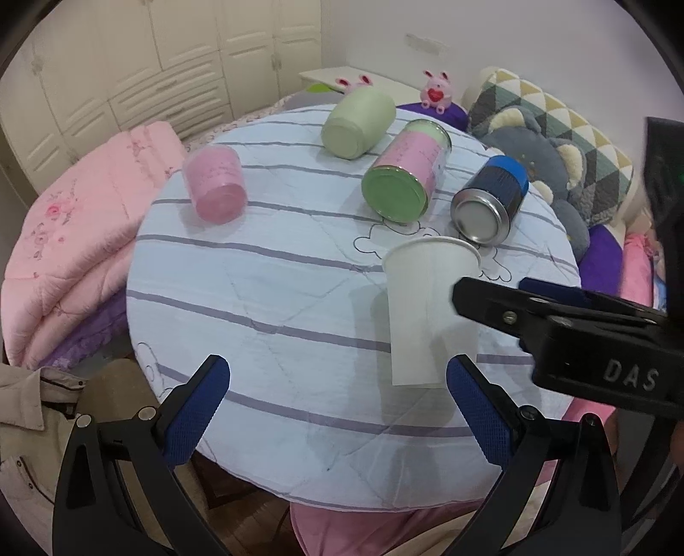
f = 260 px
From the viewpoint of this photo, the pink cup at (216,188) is 9 inches away.
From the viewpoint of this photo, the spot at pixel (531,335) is 3 inches away.
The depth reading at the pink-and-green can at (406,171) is 8 inches.
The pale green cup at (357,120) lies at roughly 11 inches from the camera.
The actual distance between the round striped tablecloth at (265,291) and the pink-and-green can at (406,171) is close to 6 inches.
